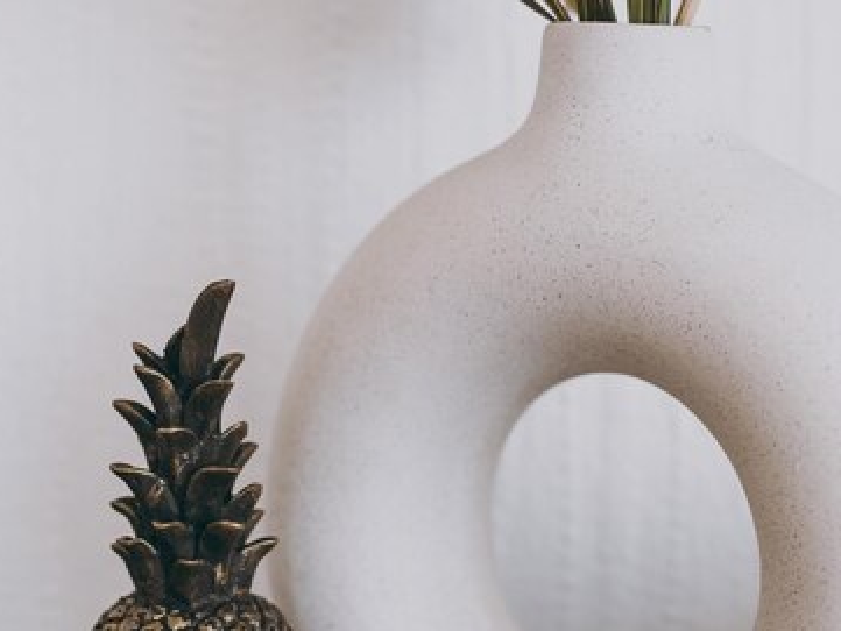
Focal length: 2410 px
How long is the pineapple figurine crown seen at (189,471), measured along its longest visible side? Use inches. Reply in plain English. Measured along its longest side, the pineapple figurine crown seen at (189,471) is about 3.3 inches.
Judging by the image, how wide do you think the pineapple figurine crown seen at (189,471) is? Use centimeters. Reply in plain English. In reality, the pineapple figurine crown seen at (189,471) is 3.9 centimeters wide.
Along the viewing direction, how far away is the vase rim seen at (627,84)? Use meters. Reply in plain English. The vase rim seen at (627,84) appears at a camera distance of 0.618 meters.
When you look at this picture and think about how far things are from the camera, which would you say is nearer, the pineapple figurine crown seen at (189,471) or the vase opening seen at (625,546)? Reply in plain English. In this photo, of the pineapple figurine crown seen at (189,471) and the vase opening seen at (625,546), the one closer to the camera is the pineapple figurine crown.
